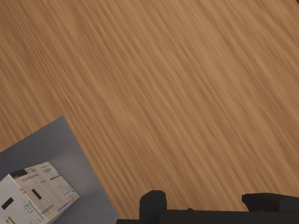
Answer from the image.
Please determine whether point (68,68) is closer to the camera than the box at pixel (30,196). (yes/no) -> No
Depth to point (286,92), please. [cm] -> 27.7
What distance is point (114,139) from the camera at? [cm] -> 29.2
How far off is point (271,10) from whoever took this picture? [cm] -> 28.4
